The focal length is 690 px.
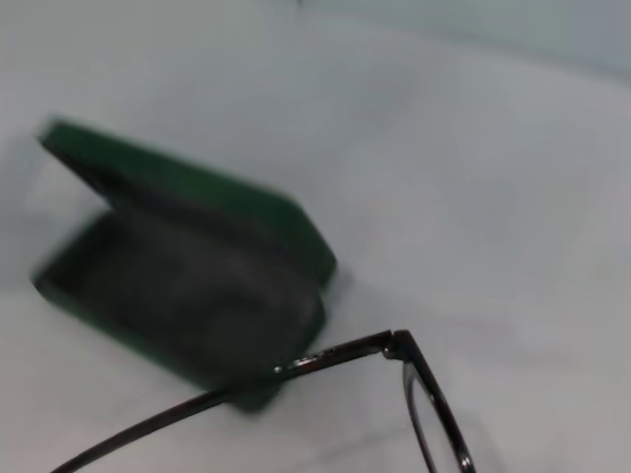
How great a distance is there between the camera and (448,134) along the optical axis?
1.373 feet

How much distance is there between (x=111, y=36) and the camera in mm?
546

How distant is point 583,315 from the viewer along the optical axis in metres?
0.337

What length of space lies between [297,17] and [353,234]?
0.728ft

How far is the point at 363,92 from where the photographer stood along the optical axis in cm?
45.3

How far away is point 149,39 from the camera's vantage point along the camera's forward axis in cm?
53.6

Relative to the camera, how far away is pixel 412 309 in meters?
0.345

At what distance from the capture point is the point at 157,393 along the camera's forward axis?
33.5 cm

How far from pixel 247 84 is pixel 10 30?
0.243m

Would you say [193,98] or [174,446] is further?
[193,98]

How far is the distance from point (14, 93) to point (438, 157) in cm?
32.1

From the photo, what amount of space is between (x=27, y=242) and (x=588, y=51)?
0.368 meters

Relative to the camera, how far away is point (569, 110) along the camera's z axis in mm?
428

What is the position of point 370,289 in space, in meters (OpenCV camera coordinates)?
(0.028, 0.027, 0.354)

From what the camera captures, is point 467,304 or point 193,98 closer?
point 467,304

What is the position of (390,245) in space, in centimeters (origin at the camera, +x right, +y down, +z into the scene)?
(4.0, 0.5, 37.0)

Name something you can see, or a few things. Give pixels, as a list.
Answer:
- glasses (433, 422)
